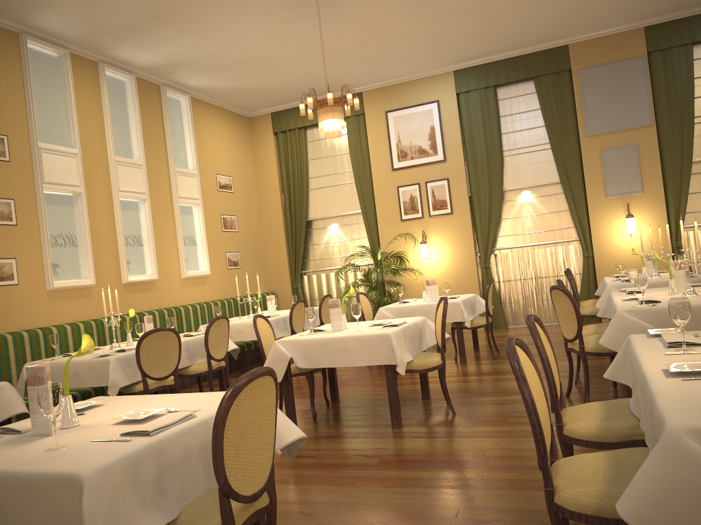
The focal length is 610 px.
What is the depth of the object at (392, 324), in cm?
516.1
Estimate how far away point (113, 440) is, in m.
2.175
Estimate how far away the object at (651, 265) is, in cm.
752.8
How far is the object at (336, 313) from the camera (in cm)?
527.5
